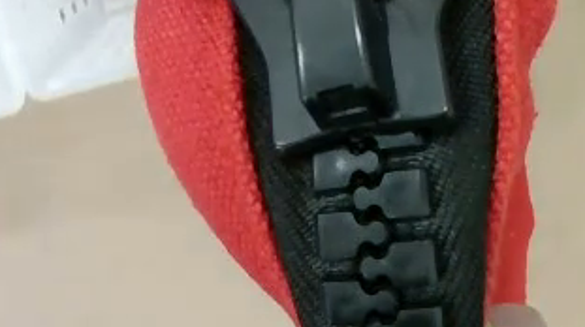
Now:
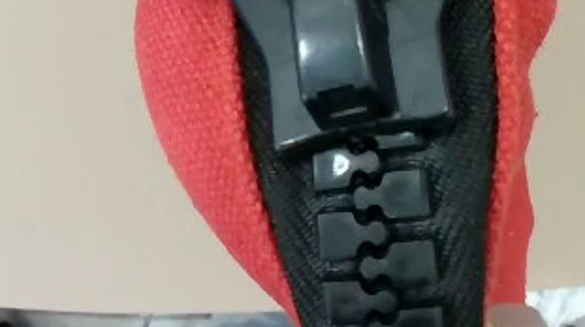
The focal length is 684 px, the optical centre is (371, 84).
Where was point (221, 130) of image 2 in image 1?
moved
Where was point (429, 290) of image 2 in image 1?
on the gripper
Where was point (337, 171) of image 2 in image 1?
moved
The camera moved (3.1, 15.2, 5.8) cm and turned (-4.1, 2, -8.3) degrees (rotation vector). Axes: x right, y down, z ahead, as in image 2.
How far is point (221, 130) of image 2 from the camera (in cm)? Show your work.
In image 1: it moved, so can't triangulate
Estimated depth ≈ 8.3 cm
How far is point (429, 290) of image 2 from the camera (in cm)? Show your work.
In image 1: it moves with the camera, so can't triangulate
Estimated depth ≈ 7.2 cm
